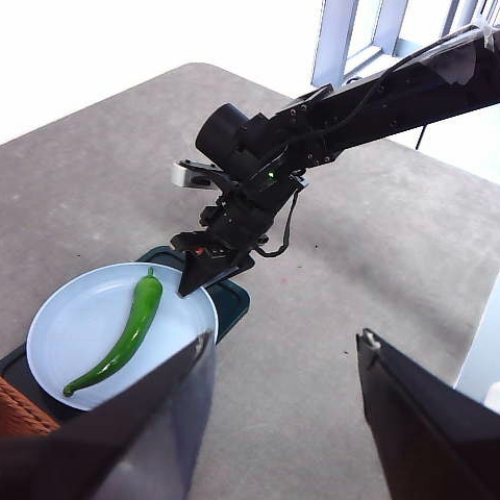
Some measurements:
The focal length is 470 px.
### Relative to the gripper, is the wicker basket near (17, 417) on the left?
yes

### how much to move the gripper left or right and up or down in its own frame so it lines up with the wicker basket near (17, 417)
left by 9.4 inches, down by 8.4 inches

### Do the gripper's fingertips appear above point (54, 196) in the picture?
no

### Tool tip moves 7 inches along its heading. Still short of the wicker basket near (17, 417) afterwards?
yes

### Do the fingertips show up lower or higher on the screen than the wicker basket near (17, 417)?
higher

